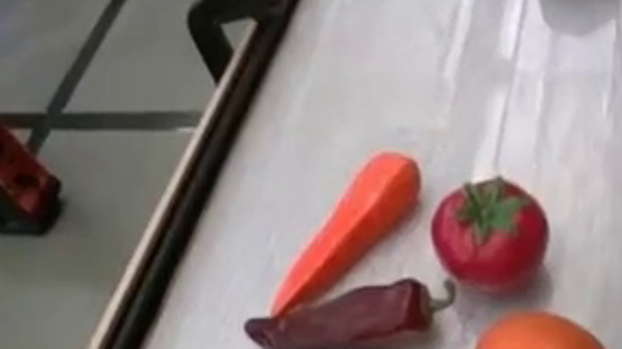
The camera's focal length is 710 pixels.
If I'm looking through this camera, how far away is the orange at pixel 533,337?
0.362 m.
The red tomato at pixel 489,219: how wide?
0.067 m.
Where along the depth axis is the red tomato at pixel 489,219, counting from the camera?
0.418 m.
